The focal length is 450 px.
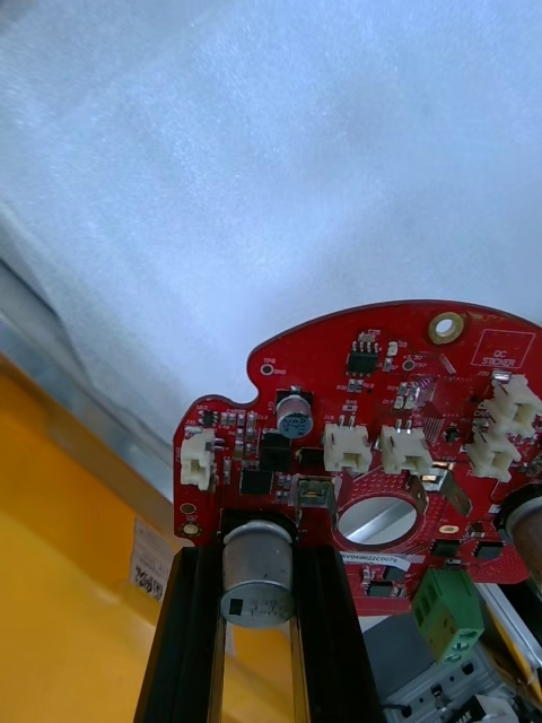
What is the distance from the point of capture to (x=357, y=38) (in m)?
0.15

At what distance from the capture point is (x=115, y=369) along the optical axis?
0.17 metres

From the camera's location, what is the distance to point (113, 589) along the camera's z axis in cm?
15.6

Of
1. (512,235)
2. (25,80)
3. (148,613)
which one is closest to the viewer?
(25,80)

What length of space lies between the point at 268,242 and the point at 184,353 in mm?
56

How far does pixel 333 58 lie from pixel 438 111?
0.04 meters

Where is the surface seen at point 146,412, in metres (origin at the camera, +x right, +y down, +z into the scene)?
(-0.047, 0.026, 0.182)

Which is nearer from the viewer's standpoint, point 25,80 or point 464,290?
point 25,80

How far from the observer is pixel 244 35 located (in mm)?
145

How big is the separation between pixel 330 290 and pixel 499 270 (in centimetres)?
7.7

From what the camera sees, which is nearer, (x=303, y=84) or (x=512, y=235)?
(x=303, y=84)

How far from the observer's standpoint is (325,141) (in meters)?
0.16

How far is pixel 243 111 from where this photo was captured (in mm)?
153

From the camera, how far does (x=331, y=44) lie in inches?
5.90

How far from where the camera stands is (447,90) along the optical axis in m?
0.16

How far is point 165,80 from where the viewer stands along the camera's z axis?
0.15m

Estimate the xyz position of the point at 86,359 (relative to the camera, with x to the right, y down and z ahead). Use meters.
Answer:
(-0.065, 0.003, 0.165)

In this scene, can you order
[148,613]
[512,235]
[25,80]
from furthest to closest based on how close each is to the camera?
[512,235], [148,613], [25,80]

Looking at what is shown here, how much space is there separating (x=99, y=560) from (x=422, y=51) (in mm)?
216

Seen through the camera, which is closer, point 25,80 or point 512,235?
point 25,80

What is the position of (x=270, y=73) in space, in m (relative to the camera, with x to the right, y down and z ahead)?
(0.003, -0.095, 0.151)

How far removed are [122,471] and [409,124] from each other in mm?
186

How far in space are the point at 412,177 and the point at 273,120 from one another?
5.8 cm
